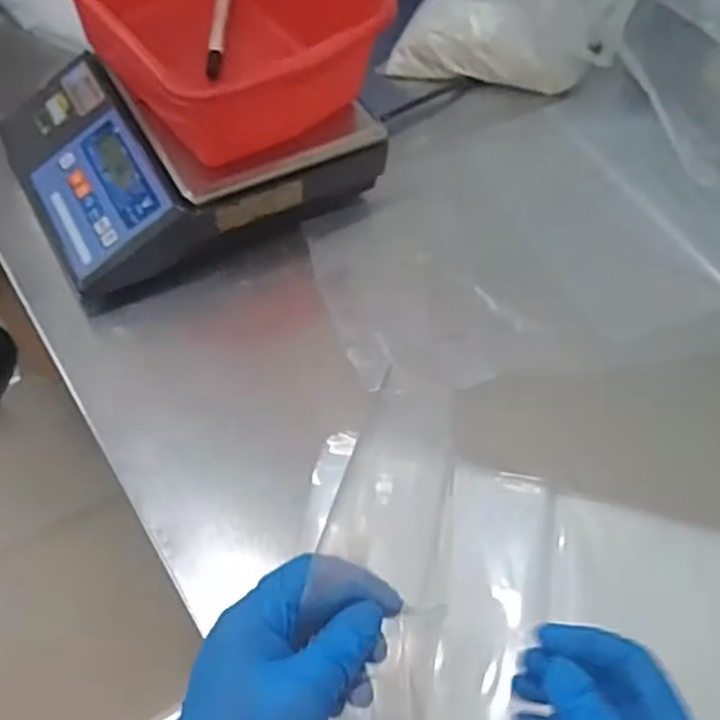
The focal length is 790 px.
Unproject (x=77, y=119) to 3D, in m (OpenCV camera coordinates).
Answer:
(-0.283, -0.238, 0.790)

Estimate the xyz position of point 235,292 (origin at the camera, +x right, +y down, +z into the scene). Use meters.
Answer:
(-0.122, -0.064, 0.769)

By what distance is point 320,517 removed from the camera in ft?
2.061

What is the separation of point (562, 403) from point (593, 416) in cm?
2.7

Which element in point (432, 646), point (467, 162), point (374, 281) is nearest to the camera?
point (432, 646)

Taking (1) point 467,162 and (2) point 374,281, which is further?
(1) point 467,162

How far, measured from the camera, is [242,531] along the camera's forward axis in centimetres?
62.6

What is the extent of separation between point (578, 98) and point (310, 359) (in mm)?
450

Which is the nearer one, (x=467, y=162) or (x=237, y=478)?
(x=237, y=478)

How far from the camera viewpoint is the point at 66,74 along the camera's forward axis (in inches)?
32.37

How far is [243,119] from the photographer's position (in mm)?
696

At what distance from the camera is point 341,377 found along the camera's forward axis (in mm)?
712

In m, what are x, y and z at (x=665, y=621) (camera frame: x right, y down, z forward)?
(0.226, 0.199, 0.615)

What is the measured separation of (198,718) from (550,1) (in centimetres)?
80.8

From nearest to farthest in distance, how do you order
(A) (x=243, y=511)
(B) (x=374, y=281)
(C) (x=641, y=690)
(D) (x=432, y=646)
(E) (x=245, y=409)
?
(C) (x=641, y=690) → (D) (x=432, y=646) → (A) (x=243, y=511) → (E) (x=245, y=409) → (B) (x=374, y=281)

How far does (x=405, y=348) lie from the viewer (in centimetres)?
73.3

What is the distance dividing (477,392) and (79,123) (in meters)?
0.467

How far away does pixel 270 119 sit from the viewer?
708 millimetres

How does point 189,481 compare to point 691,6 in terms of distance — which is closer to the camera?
point 189,481

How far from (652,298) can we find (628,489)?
7.41 inches

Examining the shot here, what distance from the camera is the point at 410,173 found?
0.887 m

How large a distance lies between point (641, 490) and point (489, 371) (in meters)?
0.156

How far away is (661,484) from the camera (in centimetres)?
68.0
